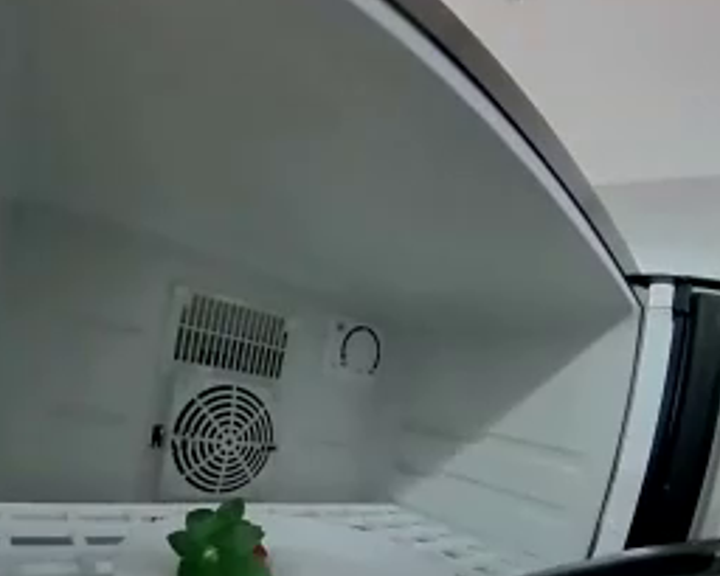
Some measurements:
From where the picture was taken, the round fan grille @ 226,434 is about 26.9 centimeters away.
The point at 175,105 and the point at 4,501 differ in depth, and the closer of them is the point at 175,105.
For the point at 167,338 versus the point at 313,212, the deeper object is the point at 167,338.
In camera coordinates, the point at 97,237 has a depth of 23.9 centimeters.
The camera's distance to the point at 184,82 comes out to 13.9 centimeters.
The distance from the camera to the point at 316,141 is 16.8 centimeters.
